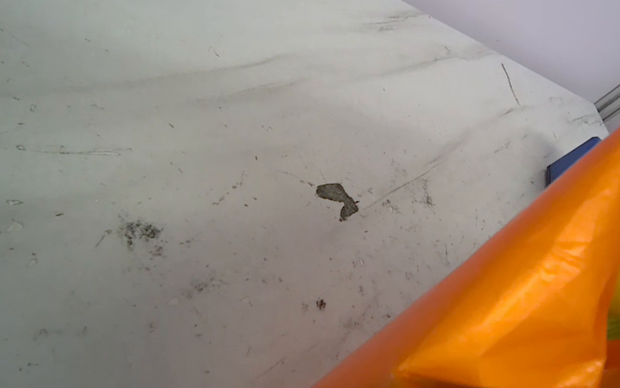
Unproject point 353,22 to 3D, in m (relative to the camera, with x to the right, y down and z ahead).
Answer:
(0.045, -0.156, 0.394)

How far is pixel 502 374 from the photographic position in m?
0.085

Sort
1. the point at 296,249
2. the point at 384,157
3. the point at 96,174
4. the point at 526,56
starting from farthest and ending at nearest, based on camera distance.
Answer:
1. the point at 526,56
2. the point at 384,157
3. the point at 296,249
4. the point at 96,174

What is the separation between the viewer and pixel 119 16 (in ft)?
0.896

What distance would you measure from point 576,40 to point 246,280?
62.1 cm

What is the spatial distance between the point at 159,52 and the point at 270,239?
132mm

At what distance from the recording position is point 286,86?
30.9 centimetres

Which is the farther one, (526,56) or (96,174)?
(526,56)

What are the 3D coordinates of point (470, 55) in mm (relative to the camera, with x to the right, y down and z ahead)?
(206, -166, 489)

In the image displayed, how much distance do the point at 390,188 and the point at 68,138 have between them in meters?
0.200

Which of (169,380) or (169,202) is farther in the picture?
(169,202)

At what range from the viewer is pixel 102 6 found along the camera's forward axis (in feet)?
0.888

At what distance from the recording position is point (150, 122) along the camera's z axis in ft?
0.808

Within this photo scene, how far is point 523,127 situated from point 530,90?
11.1cm

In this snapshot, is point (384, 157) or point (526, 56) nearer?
point (384, 157)

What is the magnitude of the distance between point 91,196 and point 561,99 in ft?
2.118

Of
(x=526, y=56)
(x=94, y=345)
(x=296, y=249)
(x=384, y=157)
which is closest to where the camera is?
(x=94, y=345)

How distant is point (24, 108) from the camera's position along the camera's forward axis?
22.1 cm

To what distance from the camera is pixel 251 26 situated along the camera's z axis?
0.323 metres

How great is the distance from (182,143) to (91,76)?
5.6 cm

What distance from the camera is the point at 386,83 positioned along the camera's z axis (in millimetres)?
371

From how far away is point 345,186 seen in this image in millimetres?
287

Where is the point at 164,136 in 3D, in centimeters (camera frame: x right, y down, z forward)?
(-7.9, -3.0, 24.5)
